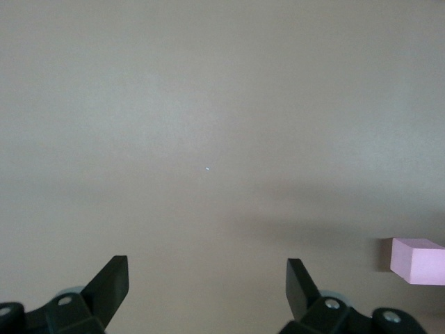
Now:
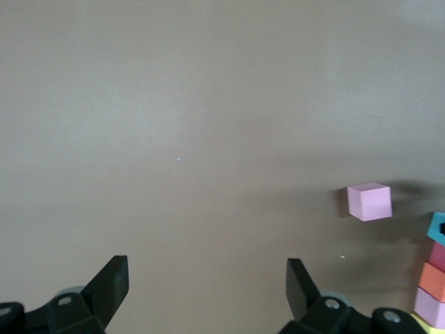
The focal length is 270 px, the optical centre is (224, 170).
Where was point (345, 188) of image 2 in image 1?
[390, 238]
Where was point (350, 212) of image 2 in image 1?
[392, 268]
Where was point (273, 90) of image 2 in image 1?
[329, 113]
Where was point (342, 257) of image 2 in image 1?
hidden
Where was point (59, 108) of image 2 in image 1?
[89, 88]
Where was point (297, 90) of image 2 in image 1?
[356, 118]
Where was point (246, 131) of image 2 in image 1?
[289, 152]
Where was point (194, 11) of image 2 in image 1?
[257, 10]
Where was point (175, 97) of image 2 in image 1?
[218, 99]
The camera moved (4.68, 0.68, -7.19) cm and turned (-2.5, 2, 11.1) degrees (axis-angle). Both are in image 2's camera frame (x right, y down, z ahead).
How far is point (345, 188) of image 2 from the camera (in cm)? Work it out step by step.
Match in image 1: (390, 238)
Lens distortion: small
Corrected for the turn = (390, 238) rotated by (2.5, -2, -11.1) degrees = (385, 193)
Shift in x = 385 - 345 = 40 px
Pixels from centre = 385 - 224 = 161 px
Depth = (focal length * move right - pixels from centre * move ahead) / shift = (270 * 4.68 - 161 * (-7.19)) / 40 = (1263.6 - (-1157.59)) / 40 = 2421.19 / 40 = 60.5 cm
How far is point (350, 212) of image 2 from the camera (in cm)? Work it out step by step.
Match in image 1: (392, 268)
Lens distortion: small
Corrected for the turn = (392, 268) rotated by (2.5, -2, -11.1) degrees = (391, 221)
Shift in x = 391 - 350 = 41 px
Pixels from centre = 391 - 224 = 167 px
Depth = (focal length * move right - pixels from centre * move ahead) / shift = (270 * 4.68 - 167 * (-7.19)) / 41 = (1263.6 - (-1200.73)) / 41 = 2464.33 / 41 = 60.1 cm
